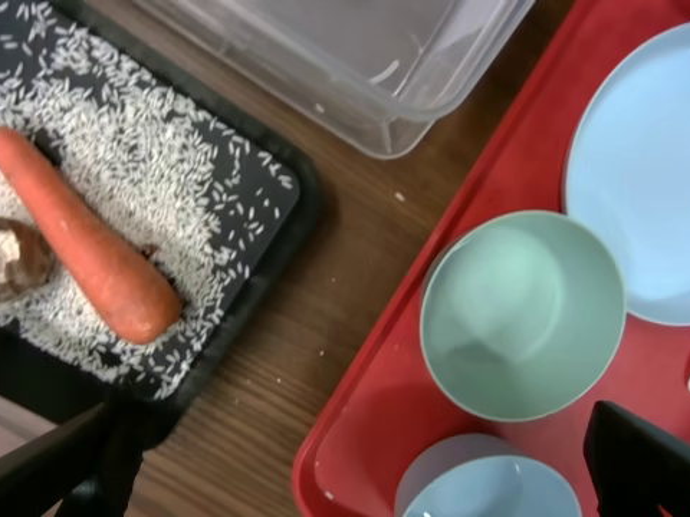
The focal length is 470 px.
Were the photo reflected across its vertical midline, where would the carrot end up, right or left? Right
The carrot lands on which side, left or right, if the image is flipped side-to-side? Right
